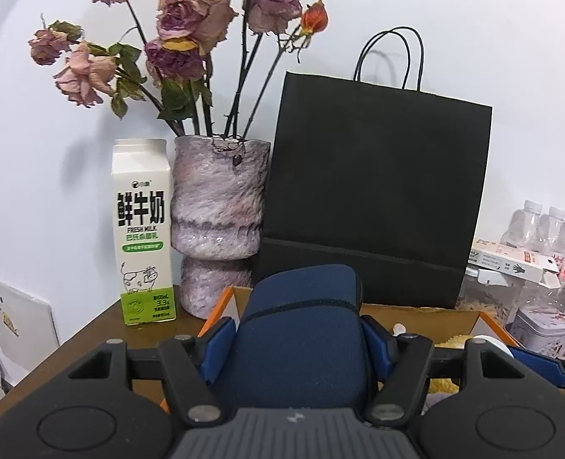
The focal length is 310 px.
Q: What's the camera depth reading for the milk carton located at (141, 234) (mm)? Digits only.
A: 346
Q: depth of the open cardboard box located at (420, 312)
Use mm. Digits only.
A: 341
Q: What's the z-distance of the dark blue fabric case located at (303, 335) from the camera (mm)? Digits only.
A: 116
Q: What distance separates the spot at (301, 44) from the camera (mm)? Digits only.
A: 221
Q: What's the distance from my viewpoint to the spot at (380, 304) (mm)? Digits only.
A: 361
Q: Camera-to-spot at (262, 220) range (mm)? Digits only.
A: 395
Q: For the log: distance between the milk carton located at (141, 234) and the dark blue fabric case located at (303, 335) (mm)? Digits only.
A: 292
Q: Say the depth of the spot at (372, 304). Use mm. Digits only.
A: 349
